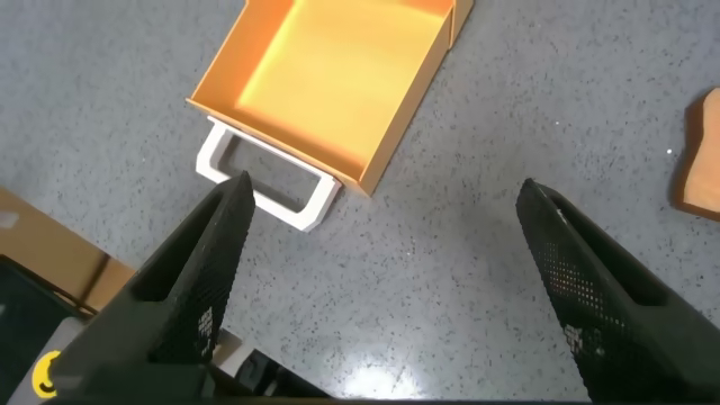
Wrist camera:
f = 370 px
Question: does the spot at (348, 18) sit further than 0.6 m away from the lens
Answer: No

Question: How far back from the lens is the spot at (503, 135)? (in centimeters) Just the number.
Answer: 35

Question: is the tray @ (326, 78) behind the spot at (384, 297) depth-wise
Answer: Yes

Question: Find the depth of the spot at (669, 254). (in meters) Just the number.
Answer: 0.30

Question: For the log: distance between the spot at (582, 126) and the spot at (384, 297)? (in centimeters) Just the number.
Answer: 24

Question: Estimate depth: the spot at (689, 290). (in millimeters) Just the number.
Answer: 292

